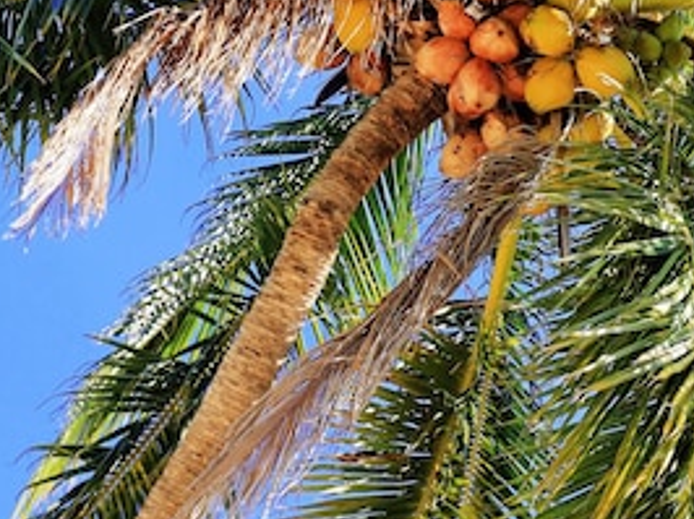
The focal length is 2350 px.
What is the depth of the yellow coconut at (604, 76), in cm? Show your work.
Edge pixels: (575, 74), (635, 74)
True size: about 18.0 cm
Apparent size = 635 - 575 = 60 px
Depth = focal length * true size / apparent size = 2350 * 18.0 / 60 = 705.0 cm
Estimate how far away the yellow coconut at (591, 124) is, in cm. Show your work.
Edge pixels: (568, 129), (615, 129)
True size: about 14.3 cm
Apparent size = 615 - 568 = 47 px
Depth = focal length * true size / apparent size = 2350 * 14.3 / 47 = 715.0 cm
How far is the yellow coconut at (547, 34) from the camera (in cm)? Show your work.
Edge pixels: (519, 31), (575, 31)
True size: about 16.6 cm
Apparent size = 575 - 519 = 56 px
Depth = focal length * true size / apparent size = 2350 * 16.6 / 56 = 696.6 cm
